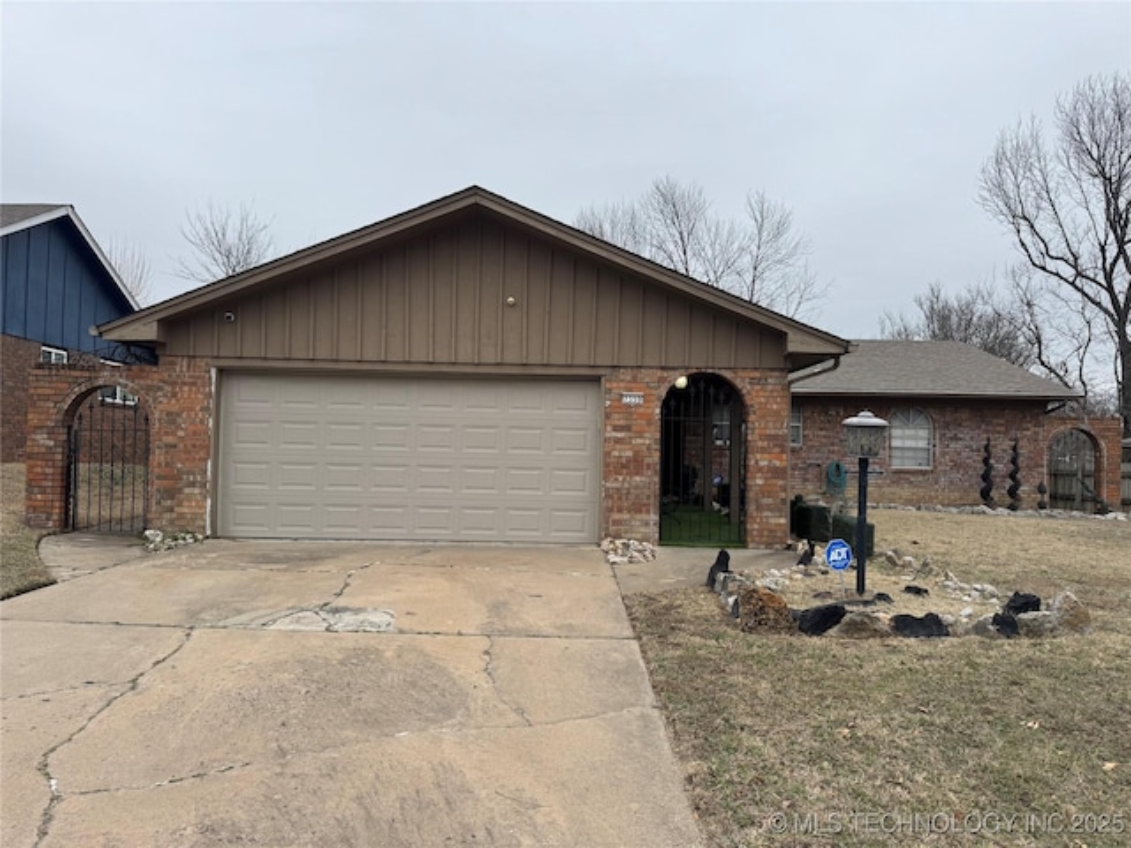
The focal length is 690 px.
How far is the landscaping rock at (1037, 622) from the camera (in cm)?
528.9
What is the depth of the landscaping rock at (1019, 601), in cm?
568.4
